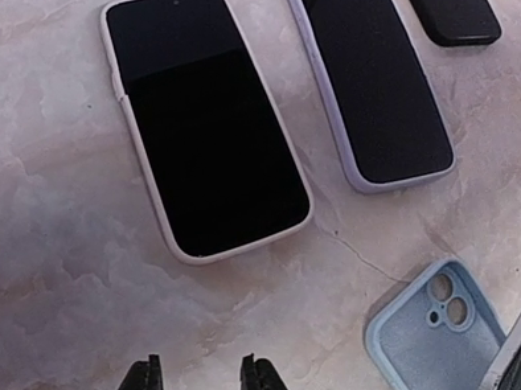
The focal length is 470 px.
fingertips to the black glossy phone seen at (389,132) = 0.20 metres
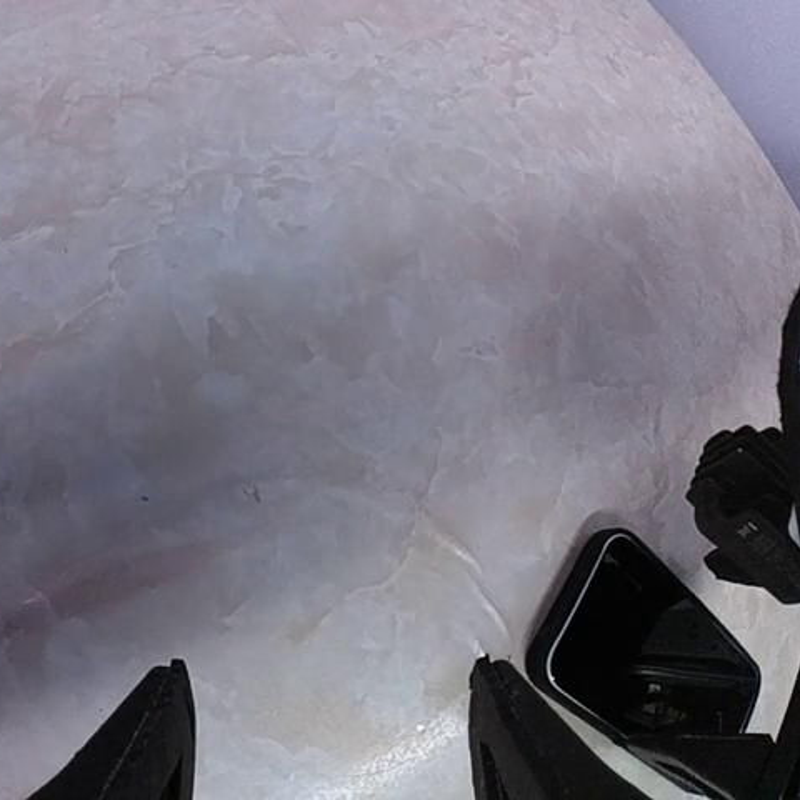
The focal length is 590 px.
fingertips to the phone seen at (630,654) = 0.18 metres
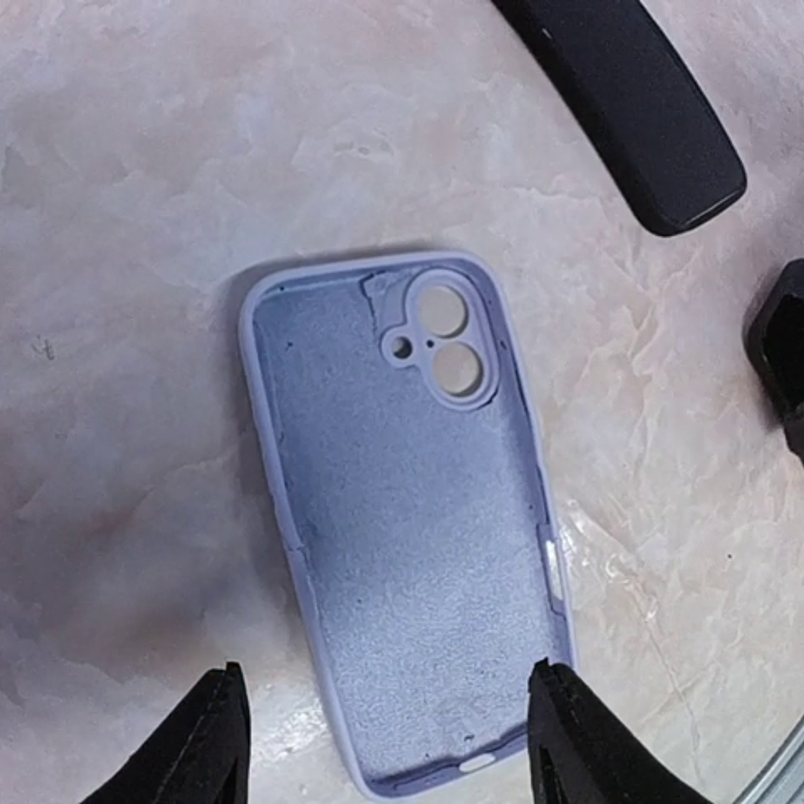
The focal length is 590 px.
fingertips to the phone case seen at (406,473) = 0.08 metres
